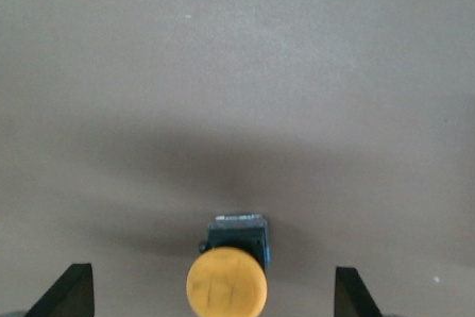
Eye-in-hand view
> Verify: TCP axis passes within 0.04 metres of the yellow button at column 226, row 286.
A: Yes B: No
A
> Along the approach direction, how far must the gripper still advance to reach the yellow button at column 226, row 286?
A: 0.056 metres B: 0.029 metres
B
